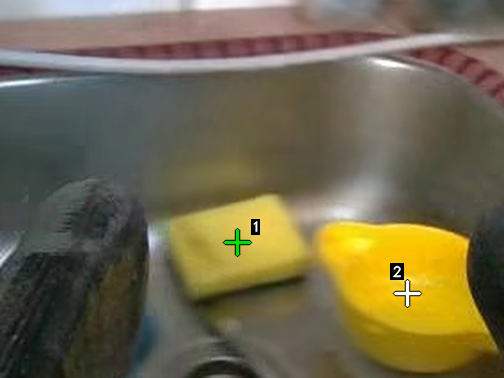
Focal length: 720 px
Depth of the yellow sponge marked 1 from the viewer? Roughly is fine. 51 centimetres
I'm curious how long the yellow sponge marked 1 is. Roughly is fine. 9 centimetres
